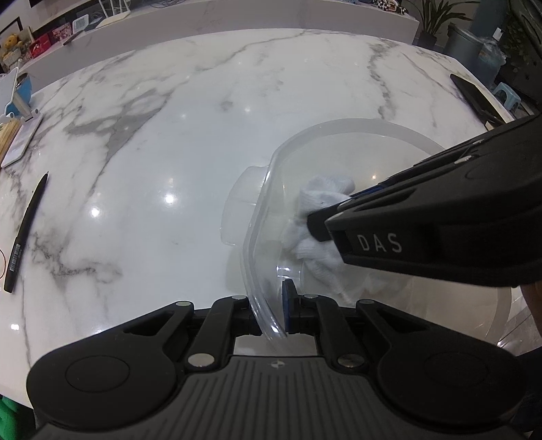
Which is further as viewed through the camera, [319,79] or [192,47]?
[192,47]

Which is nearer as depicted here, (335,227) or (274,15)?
(335,227)

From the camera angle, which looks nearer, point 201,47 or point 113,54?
point 201,47

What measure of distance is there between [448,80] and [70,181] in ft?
2.055

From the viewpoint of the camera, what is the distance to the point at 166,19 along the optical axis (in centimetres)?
89.7

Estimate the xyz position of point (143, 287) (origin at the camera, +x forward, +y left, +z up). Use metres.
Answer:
(0.160, 0.091, -0.048)

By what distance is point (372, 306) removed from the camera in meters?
0.085

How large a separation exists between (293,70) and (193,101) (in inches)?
5.52

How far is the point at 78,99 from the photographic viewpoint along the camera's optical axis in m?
0.281

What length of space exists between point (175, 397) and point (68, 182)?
0.854 ft

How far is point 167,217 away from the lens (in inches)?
7.39

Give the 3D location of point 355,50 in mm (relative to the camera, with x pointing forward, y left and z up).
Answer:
(358, -145, 299)

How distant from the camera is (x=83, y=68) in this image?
0.343 metres

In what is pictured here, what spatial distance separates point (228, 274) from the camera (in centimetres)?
16.9

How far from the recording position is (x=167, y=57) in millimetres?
325

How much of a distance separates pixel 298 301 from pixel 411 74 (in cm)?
43.5

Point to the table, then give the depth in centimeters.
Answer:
(189, 141), 22.8 centimeters

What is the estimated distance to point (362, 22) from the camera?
103.9 cm
